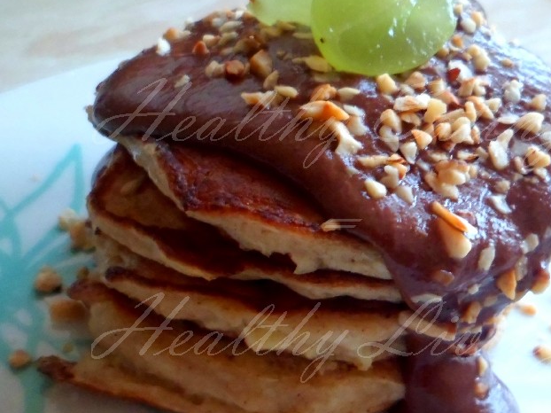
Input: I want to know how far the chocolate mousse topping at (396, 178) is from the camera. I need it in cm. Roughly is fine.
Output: 19
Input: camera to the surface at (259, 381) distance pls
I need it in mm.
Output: 207
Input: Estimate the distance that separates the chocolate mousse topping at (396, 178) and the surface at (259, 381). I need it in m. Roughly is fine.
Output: 0.05
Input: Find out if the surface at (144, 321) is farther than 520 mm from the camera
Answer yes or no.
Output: no
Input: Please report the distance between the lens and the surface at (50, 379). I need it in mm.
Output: 212
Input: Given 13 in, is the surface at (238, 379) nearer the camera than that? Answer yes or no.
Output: yes
